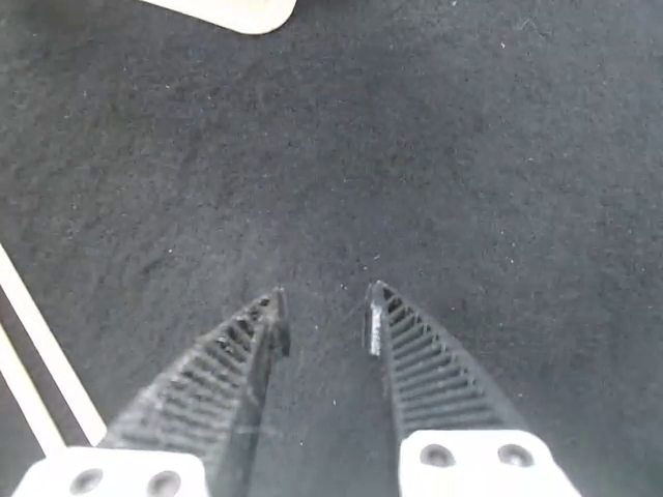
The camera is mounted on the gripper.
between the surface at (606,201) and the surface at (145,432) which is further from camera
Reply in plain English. The surface at (606,201) is farther.
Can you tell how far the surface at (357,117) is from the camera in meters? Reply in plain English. That's 0.191 m.
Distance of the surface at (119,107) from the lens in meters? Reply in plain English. It's 0.187 m away.
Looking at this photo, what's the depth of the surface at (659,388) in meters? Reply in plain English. That's 0.171 m.
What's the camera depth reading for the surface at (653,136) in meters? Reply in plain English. Estimated at 0.196 m.
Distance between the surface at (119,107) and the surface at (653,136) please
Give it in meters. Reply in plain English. 0.218 m
